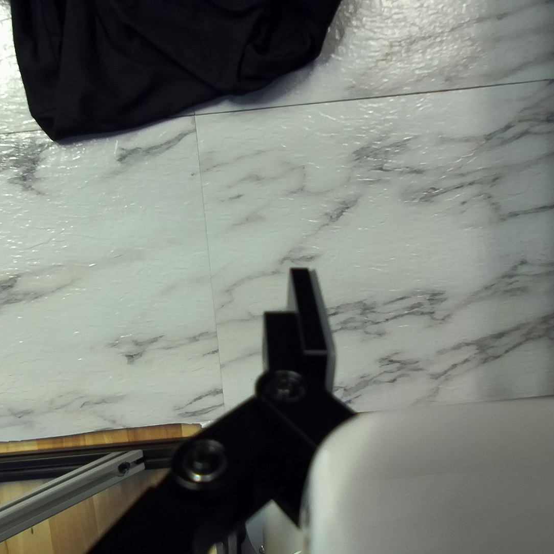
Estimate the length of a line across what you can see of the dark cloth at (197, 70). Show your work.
True size ≈ 22.3 cm
Edges: (20, 70), (293, 70)
Size in pixels = 293 - 20 = 273 px
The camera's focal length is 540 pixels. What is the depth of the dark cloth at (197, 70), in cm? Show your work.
Depth = focal length * true size / size in pixels = 540 * 22.3 / 273 = 44.1 cm
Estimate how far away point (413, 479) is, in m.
0.070
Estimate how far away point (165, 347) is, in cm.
48.5
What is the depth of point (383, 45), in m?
0.447
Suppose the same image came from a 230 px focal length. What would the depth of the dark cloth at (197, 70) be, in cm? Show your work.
Depth = focal length * true size / size in pixels = 230 * 22.3 / 273 = 18.8 cm
